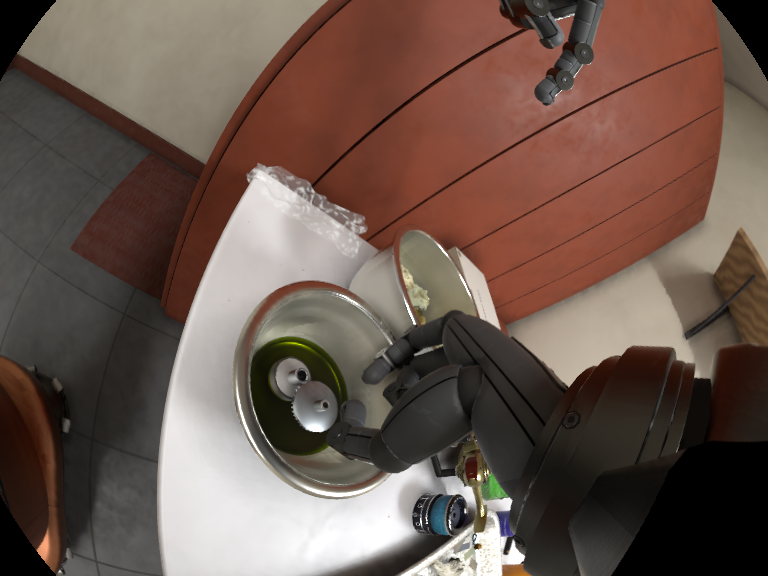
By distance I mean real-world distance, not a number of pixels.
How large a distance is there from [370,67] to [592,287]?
2.502 feet

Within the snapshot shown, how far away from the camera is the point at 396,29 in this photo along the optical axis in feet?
0.585

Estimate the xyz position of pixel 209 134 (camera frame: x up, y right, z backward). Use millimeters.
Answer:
(613, -697, -761)

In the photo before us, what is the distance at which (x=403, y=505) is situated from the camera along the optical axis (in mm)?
183

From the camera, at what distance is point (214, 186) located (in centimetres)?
32.3

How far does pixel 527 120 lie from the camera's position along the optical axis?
25.9 cm

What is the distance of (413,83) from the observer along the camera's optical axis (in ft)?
0.764

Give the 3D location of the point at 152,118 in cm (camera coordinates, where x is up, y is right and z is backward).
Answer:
(70.3, -95.9, -61.8)

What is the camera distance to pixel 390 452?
7.9cm

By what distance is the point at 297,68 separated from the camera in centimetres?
20.8

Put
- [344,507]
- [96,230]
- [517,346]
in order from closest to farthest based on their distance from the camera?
1. [517,346]
2. [344,507]
3. [96,230]

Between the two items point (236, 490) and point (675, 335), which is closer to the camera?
point (236, 490)

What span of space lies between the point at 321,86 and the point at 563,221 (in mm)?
454

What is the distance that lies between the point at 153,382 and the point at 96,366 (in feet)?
0.650

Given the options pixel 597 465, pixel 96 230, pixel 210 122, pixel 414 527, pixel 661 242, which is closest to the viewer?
pixel 597 465

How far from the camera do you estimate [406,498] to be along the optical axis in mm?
190

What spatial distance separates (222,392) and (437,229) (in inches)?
15.18

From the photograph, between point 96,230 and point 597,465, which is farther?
point 96,230

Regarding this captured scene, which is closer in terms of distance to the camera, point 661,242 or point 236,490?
point 236,490

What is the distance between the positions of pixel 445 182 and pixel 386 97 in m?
0.149

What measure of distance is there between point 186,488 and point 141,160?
50.41 inches

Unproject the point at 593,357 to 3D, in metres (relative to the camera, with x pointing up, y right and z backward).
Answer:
(-0.184, 0.555, -0.524)

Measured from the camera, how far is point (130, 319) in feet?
1.765
